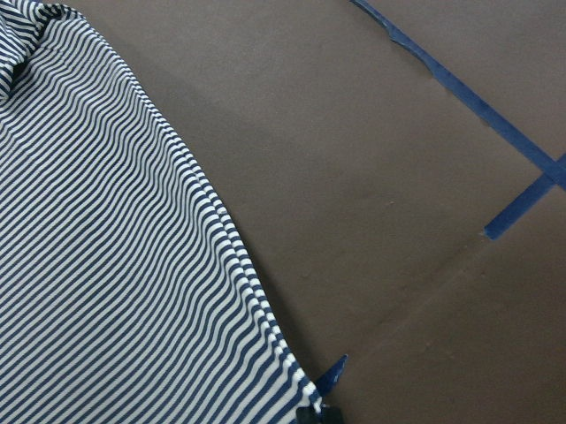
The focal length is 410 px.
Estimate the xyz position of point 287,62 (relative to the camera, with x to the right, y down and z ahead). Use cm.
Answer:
(0.3, -11.2, 30.8)

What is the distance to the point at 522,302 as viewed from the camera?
0.819 feet

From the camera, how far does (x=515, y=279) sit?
0.829ft

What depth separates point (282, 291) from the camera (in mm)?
276

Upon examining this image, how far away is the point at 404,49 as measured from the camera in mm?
294

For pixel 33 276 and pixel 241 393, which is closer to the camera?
pixel 241 393

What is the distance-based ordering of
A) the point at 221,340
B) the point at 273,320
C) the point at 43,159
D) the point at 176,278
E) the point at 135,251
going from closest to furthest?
the point at 273,320
the point at 221,340
the point at 176,278
the point at 135,251
the point at 43,159

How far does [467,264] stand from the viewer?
0.850ft

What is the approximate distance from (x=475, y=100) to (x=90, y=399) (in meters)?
0.310

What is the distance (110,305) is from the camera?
25.8cm

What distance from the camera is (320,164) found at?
289mm

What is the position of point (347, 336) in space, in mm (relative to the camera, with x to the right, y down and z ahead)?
(41, 82, 264)

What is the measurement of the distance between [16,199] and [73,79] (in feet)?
0.328

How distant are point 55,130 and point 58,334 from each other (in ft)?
0.489

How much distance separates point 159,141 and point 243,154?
0.199 feet

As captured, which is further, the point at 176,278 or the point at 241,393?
the point at 176,278

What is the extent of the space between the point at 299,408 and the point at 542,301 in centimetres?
17.2

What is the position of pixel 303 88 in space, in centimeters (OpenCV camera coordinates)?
(1.4, -9.0, 30.2)

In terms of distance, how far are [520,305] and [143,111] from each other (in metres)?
0.274

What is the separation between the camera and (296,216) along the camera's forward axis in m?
0.285

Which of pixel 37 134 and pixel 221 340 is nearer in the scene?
pixel 221 340

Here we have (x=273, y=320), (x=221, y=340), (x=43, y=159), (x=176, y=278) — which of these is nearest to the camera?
(x=273, y=320)

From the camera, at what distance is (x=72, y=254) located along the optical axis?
27.4cm
